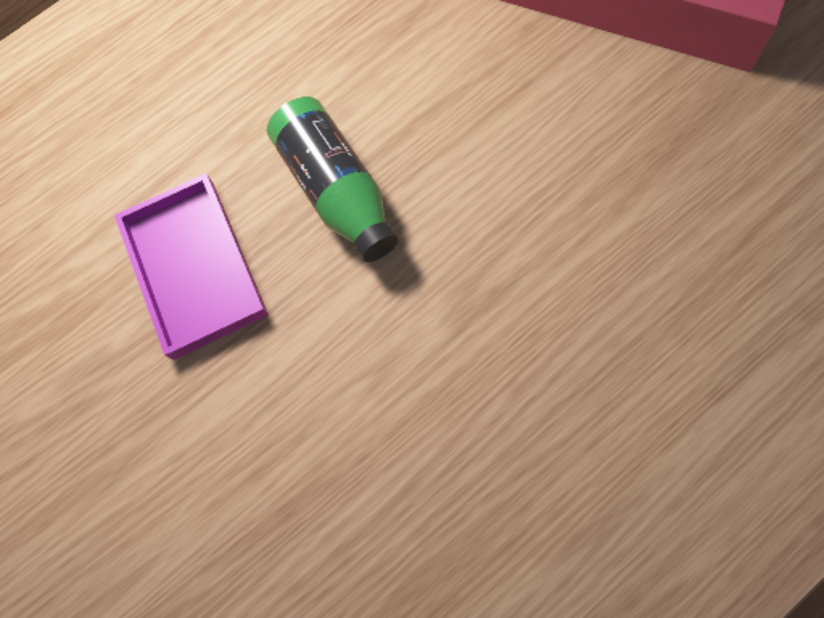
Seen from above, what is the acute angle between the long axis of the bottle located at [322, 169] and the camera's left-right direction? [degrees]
58
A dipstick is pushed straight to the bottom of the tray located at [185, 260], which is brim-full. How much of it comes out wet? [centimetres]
1.2
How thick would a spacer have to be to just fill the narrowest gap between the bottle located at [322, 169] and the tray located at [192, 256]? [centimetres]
5.7
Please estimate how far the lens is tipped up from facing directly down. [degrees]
19
